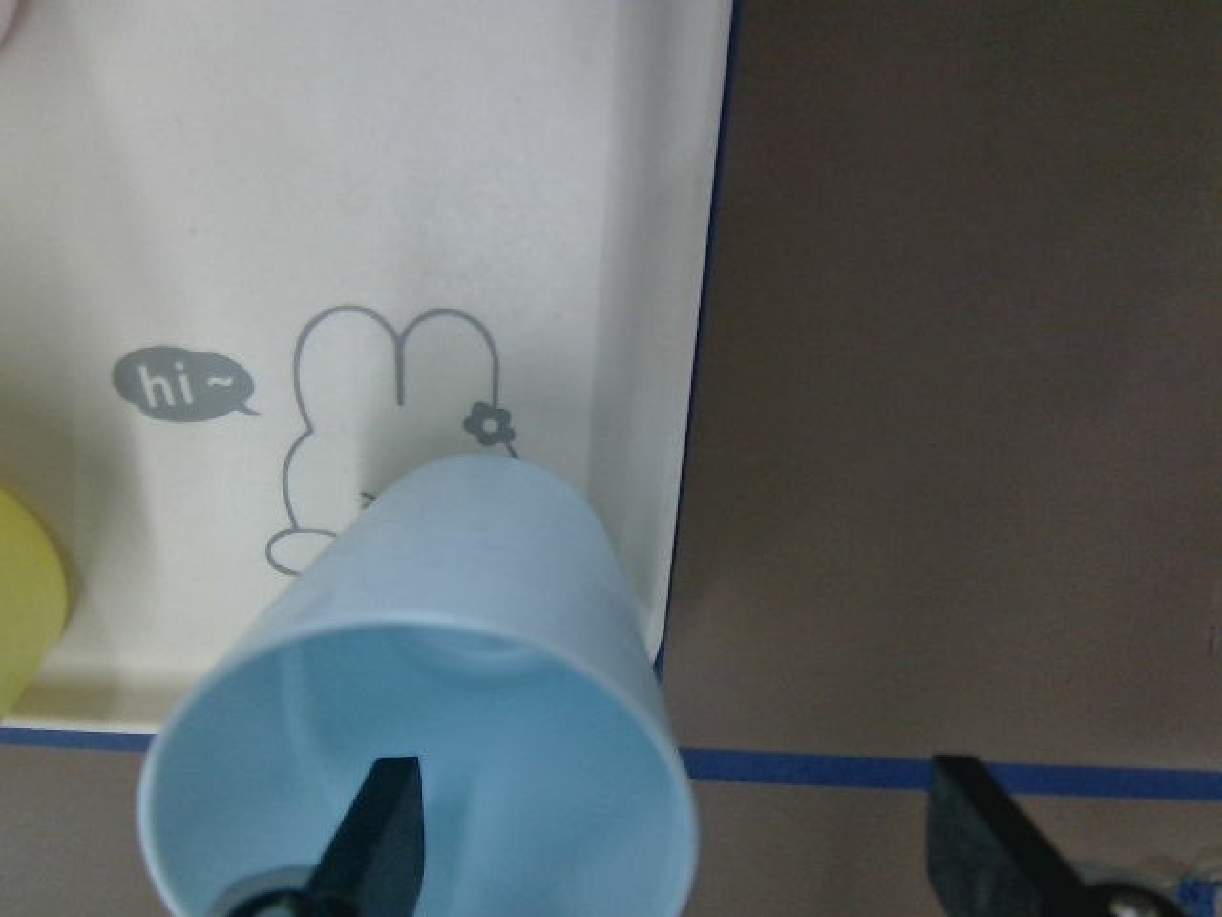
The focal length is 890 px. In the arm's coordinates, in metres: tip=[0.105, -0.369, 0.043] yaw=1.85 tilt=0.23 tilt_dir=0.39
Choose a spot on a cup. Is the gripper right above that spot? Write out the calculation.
Cup: at (541, 726)
Spot straight below the gripper: (663, 629)
Gap right in the picture: about -0.027 m
Gap up in the picture: about -0.005 m
Picture right, in the arm's axes = (cos(yaw), sin(yaw)) = (cos(1.85), sin(1.85)) = (-0.276, 0.961)
Picture up, in the arm's axes = (-sin(yaw), cos(yaw)) = (-0.961, -0.276)
Move = gap right * picture right + gap up * picture up = -0.027 * (-0.276, 0.961) + (-0.005) * (-0.961, -0.276) = (0.012, -0.025) m
Goal = tip + move = (0.105, -0.369) + (0.012, -0.025) = (0.117, -0.394) m
Length of the move = sqrt(0.012^2 + (-0.025)^2) = 0.028 m
Lined up (within 0.02 m)? 0.028 >= 0.02, so no
